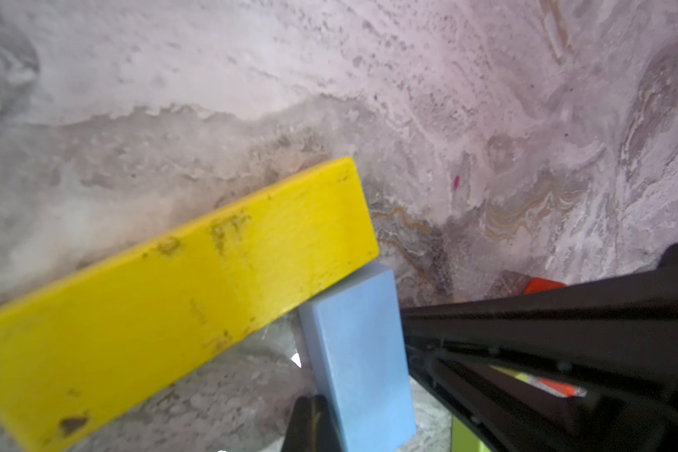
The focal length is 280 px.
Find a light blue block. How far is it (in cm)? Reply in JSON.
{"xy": [349, 318], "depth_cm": 8.2}
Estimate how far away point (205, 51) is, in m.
0.07
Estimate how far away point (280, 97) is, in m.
0.08
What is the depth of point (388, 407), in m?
0.09
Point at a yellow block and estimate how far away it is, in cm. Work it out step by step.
Pixel: (74, 351)
Opposite edges: (139, 245), (200, 364)
Apparent span = sqrt((200 - 139)^2 + (364 - 245)^2) = 134 px
Physical span: about 2.8 cm
Depth = focal length * physical span / apparent span = 280 * 2.8 / 134 = 5.9 cm
